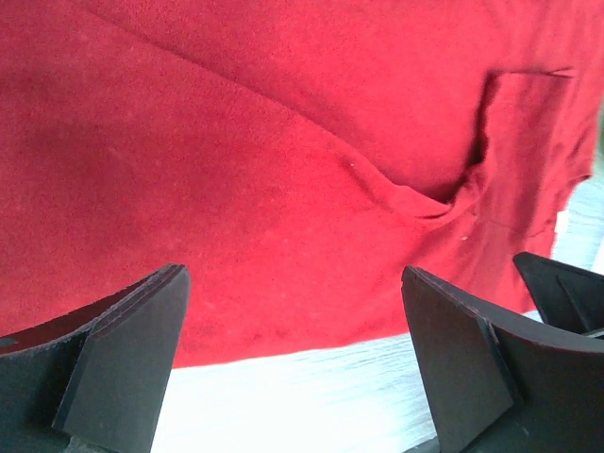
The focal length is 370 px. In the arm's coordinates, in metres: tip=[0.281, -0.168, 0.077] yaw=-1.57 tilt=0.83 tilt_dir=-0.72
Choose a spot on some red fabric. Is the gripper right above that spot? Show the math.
Red fabric: at (296, 150)
Going straight down, the gripper lands at: (229, 237)
Offset right in the image ≈ 0.043 m
Offset up in the image ≈ 0.043 m
Image right, in the arm's axes = (cos(yaw), sin(yaw)) = (cos(-1.57), sin(-1.57)) = (0.001, -1.000)
Image up, in the arm's axes = (-sin(yaw), cos(yaw)) = (1.000, 0.001)
Move = offset right * image right + offset up * image up = 0.043 * (0.001, -1.000) + 0.043 * (1.000, 0.001) = (0.043, -0.043) m
New position = tip + move = (0.281, -0.168) + (0.043, -0.043) = (0.324, -0.211) m
Length of the move = sqrt(0.043^2 + (-0.043)^2) = 0.061 m
Lined up (within 0.02 m)? 0.061 >= 0.02, so no
